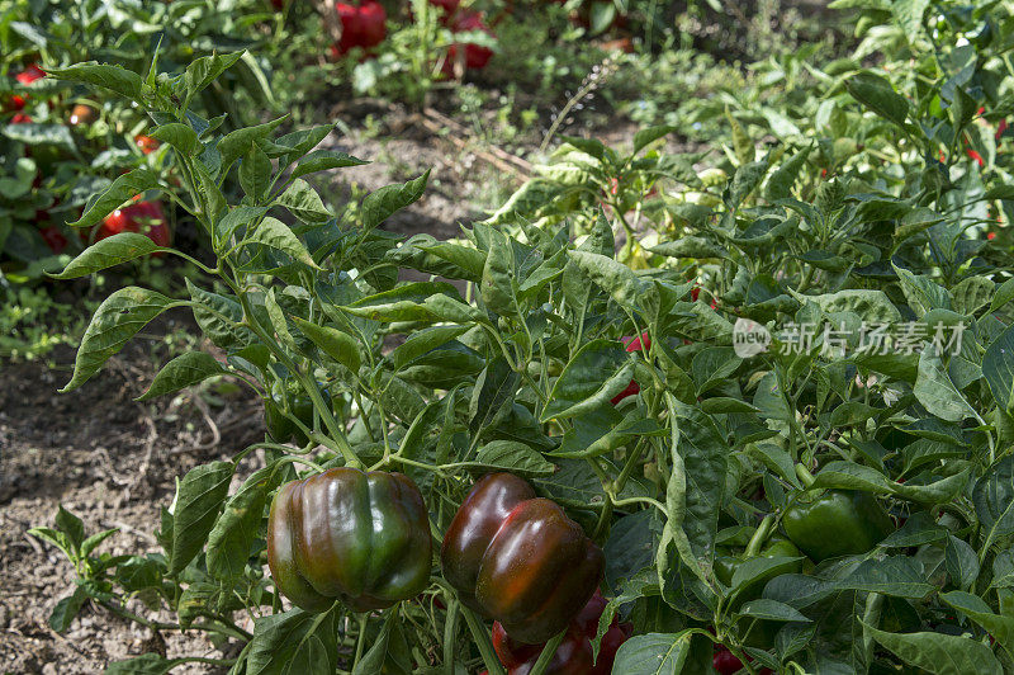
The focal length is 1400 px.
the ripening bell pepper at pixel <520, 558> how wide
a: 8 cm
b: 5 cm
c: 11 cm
a
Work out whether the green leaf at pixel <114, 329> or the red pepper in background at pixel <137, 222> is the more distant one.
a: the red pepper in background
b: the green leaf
a
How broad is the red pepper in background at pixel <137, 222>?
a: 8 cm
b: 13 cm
a
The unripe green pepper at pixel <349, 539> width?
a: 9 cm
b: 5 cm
a
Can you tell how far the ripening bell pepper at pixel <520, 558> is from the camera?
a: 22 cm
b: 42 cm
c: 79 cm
c
